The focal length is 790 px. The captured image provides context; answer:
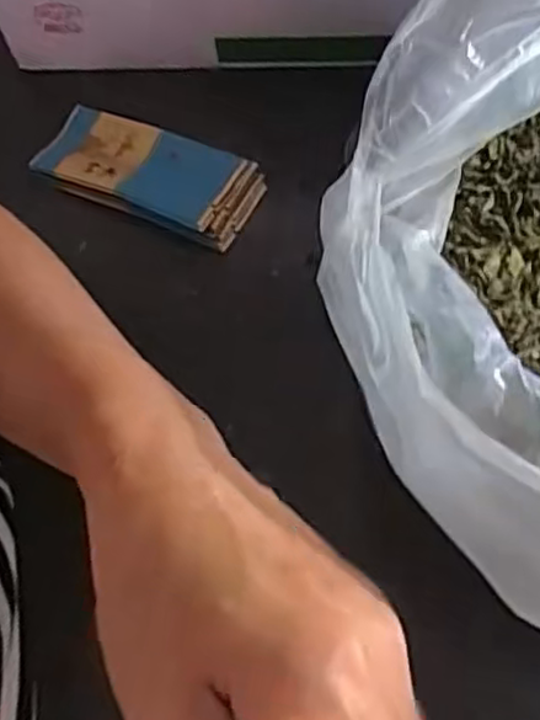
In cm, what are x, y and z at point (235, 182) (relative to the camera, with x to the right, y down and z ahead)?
(-2.0, -10.8, 47.5)

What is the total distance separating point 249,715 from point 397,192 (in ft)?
0.699

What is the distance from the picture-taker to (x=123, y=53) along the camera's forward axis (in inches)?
21.08

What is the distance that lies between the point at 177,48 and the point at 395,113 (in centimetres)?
23.7

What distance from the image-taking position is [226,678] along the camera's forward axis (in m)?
0.209

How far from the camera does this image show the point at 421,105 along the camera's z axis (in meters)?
0.345

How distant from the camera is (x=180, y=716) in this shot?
218 millimetres

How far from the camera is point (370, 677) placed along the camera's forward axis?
0.682ft

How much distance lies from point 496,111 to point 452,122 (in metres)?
0.020

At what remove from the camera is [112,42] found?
0.527 metres

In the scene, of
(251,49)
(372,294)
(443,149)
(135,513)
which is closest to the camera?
(135,513)

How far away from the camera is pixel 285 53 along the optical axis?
52.4cm

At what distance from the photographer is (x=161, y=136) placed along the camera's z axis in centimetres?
49.3

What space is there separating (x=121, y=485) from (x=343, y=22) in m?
0.371

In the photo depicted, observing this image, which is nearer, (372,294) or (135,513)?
(135,513)

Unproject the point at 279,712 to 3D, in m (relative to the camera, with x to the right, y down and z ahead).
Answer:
(0.003, 0.081, 0.202)

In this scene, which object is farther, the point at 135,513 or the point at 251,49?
the point at 251,49

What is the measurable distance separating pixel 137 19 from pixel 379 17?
6.33 inches

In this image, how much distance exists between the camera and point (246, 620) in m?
0.212

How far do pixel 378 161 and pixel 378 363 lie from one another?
0.122m

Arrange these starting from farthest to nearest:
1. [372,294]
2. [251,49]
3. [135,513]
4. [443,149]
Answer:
[251,49] > [443,149] > [372,294] > [135,513]

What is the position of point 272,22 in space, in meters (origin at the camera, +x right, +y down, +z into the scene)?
(0.001, -0.225, 0.504)
